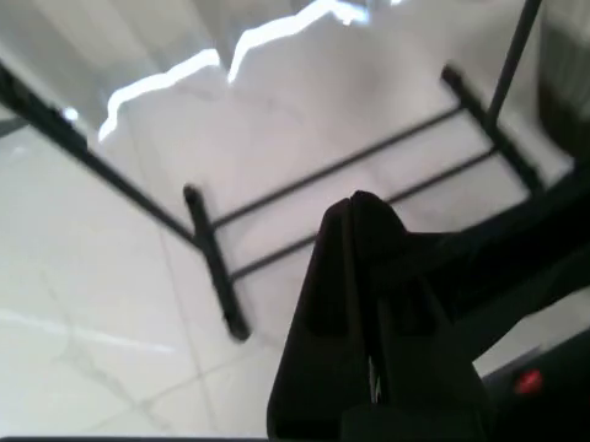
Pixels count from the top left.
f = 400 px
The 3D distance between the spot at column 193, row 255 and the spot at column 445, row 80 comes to 75 cm.
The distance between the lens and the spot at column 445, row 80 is 97 cm.
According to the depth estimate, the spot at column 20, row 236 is 104 cm from the camera.
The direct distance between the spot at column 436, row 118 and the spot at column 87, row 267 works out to 90 cm.
